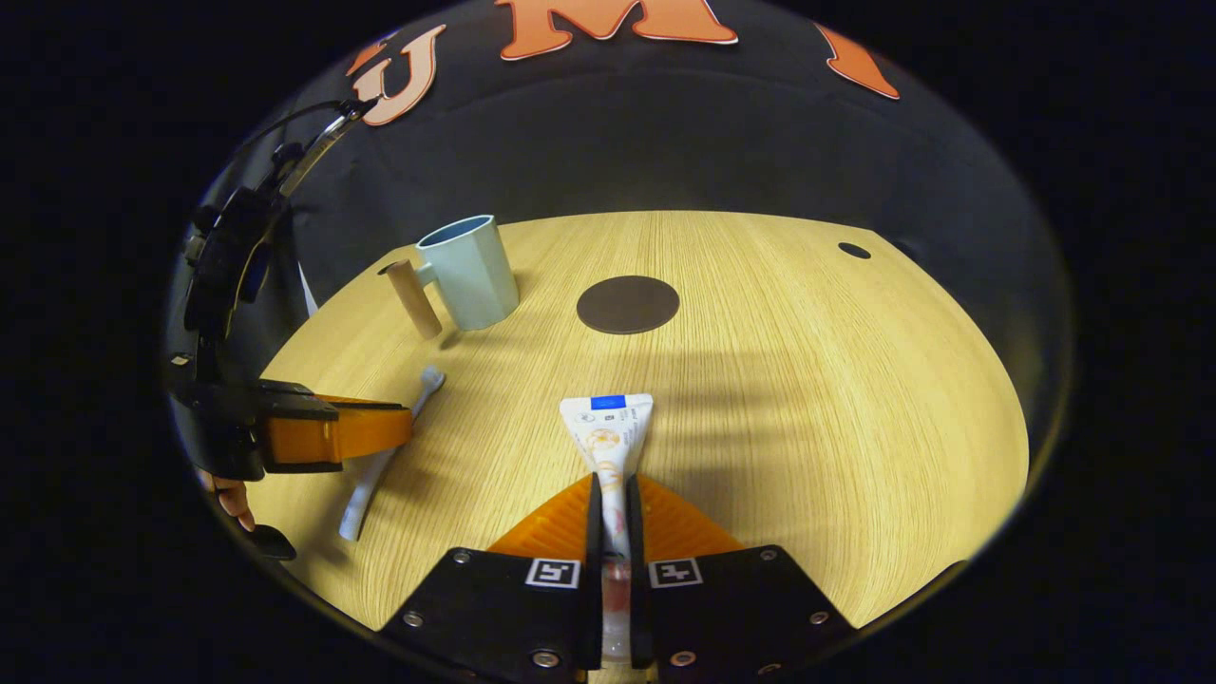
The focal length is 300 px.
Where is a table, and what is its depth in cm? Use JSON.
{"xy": [807, 380], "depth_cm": 17.5}
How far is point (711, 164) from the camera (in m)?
0.341
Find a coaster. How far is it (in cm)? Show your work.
Location: (628, 304)
Edges: (577, 305), (679, 305)
Size in pixels = 679 − 577 = 102 px
Physical size ≈ 8.7 cm
Distance = focal length × physical size / size in pixels = 300 × 8.7 / 102 = 25.6 cm
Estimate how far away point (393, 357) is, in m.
0.242
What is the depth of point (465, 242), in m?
0.198
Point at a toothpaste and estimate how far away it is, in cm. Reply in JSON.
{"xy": [609, 433], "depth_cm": 14.2}
